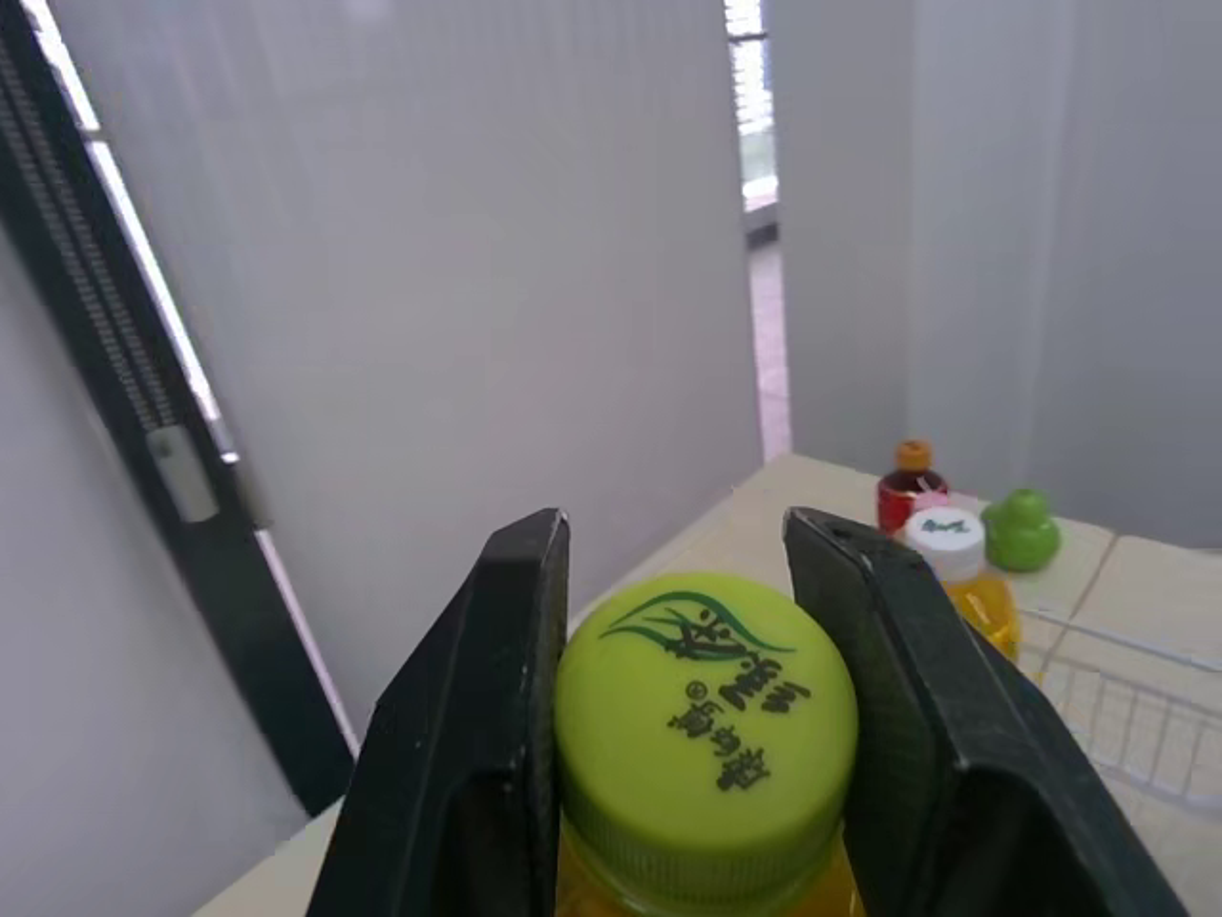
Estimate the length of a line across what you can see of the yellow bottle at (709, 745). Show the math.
Physical span ≈ 2.8 cm
Endpoints: (558, 745), (854, 745)
Span in the image = 854 - 558 = 296 px
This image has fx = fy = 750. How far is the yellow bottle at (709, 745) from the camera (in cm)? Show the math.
Distance from the camera = focal length · physical span / span in the image = 750 · 2.8 / 296 = 7.1 cm
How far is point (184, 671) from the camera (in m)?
0.626
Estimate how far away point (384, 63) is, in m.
0.642
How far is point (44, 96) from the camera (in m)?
0.467
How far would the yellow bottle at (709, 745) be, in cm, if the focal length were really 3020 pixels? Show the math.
Distance from the camera = focal length · physical span / span in the image = 3020 · 2.8 / 296 = 28.6 cm
